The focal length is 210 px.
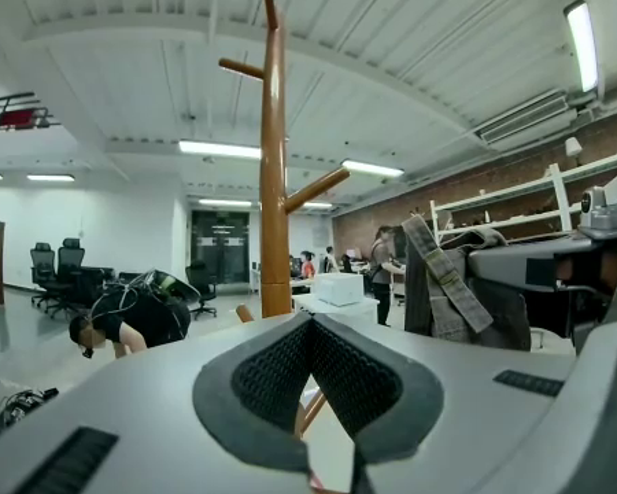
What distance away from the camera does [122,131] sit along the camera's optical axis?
1895mm

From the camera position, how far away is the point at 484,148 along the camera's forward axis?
8.593 feet

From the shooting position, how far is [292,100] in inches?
73.05

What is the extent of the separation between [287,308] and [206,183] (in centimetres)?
469.9

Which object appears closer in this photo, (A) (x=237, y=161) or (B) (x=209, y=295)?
(A) (x=237, y=161)

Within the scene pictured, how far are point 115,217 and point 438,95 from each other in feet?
17.504

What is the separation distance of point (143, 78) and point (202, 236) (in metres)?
4.016

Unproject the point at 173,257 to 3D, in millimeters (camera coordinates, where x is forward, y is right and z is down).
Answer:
(3538, -2544, 261)

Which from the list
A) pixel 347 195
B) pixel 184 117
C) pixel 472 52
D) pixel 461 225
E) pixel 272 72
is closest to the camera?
pixel 272 72

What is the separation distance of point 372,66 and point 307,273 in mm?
3192

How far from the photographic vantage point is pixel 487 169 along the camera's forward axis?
267.7 cm

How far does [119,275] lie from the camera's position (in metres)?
2.999

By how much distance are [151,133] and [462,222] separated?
4.963 meters

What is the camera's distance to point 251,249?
17.584 ft

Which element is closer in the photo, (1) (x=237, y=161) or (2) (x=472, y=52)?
(2) (x=472, y=52)

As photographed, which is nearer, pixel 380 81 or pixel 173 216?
pixel 380 81

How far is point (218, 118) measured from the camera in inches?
80.10

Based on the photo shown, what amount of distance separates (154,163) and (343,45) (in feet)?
11.361

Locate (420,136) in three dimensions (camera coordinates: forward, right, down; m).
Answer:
(2.553, 1.674, -1.585)

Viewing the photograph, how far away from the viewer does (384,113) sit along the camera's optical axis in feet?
6.803

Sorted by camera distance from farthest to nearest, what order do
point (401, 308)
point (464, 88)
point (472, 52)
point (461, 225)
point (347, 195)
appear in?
1. point (347, 195)
2. point (401, 308)
3. point (461, 225)
4. point (464, 88)
5. point (472, 52)

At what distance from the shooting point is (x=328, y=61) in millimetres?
1170

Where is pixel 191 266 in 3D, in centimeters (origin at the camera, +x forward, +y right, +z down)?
(384.4, -232.9, 45.1)
